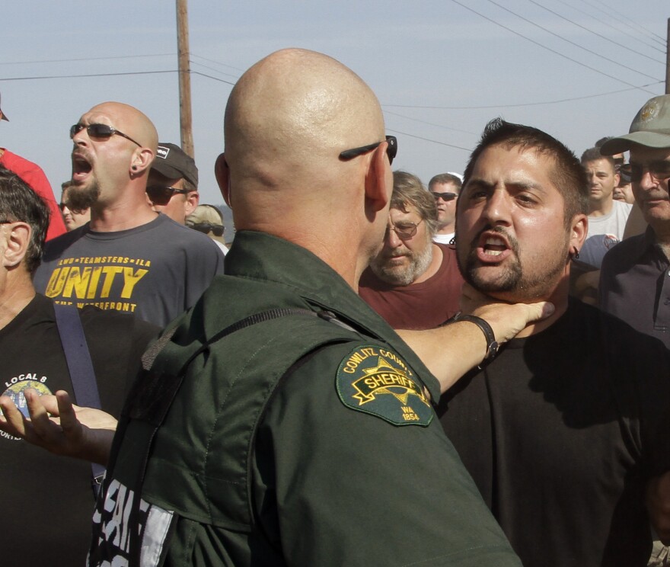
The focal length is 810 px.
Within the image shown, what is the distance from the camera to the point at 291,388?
1254mm

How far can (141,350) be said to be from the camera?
3.01 m

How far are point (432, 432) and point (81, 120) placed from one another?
12.6 ft

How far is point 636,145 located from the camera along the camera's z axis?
4.04 m

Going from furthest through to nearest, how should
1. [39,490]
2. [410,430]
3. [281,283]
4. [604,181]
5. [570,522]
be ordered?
[604,181] → [39,490] → [570,522] → [281,283] → [410,430]

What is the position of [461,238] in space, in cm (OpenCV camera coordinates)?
(40, -14, 255)

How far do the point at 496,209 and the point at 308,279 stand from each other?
1097mm

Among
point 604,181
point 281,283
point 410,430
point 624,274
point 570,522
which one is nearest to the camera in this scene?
point 410,430

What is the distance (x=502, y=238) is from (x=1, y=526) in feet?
6.20

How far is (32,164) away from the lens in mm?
5117

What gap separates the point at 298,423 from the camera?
3.99 ft

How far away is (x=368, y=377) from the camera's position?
1258mm

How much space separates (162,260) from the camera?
4.08 meters

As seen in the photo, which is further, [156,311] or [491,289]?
[156,311]

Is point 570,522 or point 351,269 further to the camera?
point 570,522

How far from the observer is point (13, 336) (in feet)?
9.68

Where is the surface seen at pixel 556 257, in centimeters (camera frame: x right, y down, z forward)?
(68, -8, 248)

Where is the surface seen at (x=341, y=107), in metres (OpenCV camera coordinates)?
(0.01, -0.35, 1.60)

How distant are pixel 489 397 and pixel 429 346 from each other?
28cm

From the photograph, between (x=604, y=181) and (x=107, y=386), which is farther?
(x=604, y=181)

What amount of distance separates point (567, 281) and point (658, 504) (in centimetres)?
71

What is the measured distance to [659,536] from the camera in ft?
7.18

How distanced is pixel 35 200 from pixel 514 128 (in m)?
1.94
